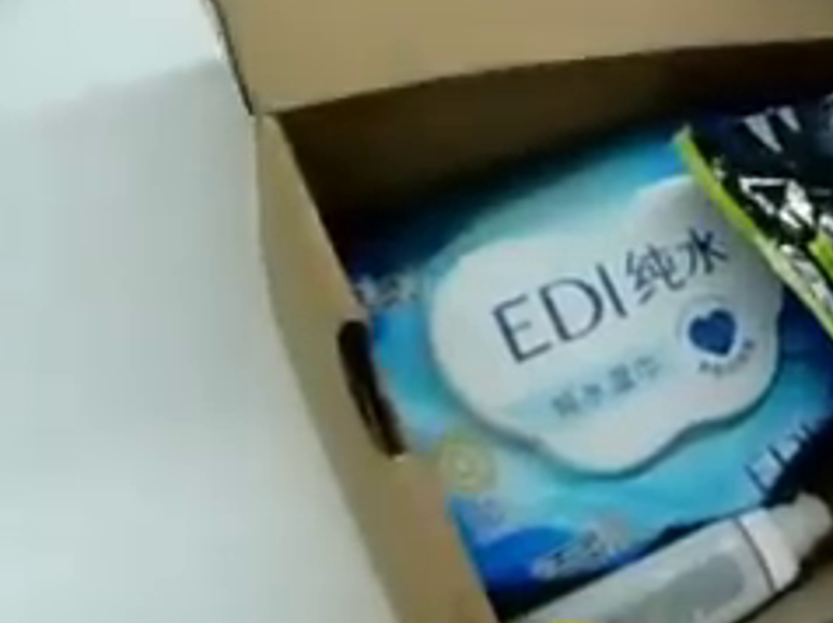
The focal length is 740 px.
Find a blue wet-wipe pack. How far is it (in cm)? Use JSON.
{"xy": [607, 379], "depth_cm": 20.3}
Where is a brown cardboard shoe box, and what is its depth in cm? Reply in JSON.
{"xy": [453, 5], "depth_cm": 20.1}
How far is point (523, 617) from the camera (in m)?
0.172
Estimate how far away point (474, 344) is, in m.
0.202
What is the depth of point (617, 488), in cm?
19.4
